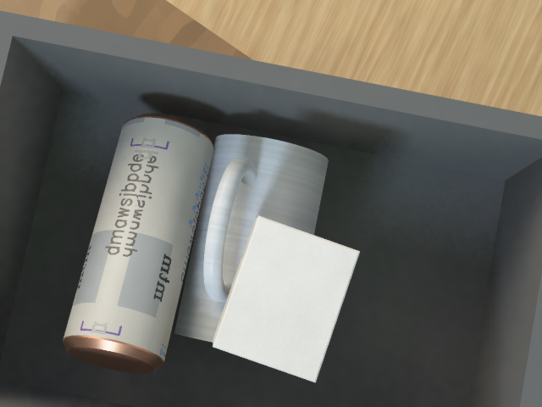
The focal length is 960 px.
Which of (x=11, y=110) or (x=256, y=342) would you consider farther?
(x=11, y=110)

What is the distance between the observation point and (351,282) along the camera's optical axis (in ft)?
1.90

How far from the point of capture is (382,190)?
0.59m

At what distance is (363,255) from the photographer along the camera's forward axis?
582 millimetres

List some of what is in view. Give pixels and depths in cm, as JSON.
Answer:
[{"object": "box", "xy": [285, 298], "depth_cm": 44.6}]

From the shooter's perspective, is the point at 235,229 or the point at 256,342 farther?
the point at 235,229

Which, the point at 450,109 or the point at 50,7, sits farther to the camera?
the point at 50,7

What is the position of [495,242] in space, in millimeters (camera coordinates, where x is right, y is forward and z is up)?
(136, 580, -23)

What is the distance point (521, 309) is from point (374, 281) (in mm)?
112

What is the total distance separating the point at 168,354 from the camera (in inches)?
22.62

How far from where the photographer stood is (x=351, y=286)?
1.902ft

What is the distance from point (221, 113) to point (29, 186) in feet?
0.39

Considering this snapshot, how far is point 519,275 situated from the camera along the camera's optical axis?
50.6 cm

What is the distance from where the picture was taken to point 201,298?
520 millimetres

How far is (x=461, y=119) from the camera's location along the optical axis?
0.47 m

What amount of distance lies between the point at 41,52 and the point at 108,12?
4.46 inches

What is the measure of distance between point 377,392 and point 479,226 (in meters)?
0.12

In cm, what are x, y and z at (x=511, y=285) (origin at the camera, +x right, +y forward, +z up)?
(13.0, 52.1, -4.4)
